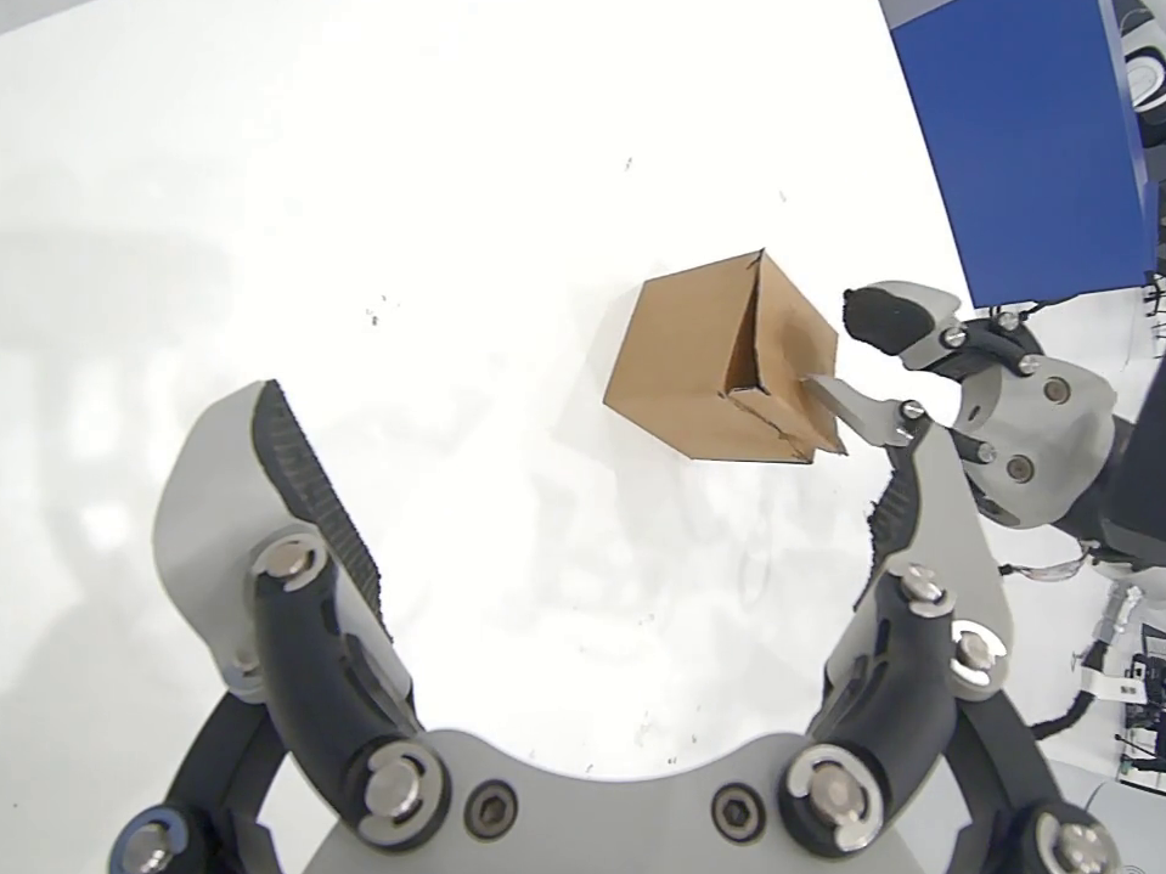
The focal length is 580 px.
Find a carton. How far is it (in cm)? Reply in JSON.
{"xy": [707, 349], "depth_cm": 27.9}
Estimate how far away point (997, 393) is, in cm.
25.0
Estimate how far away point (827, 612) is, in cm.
46.5
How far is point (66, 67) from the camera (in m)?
0.171
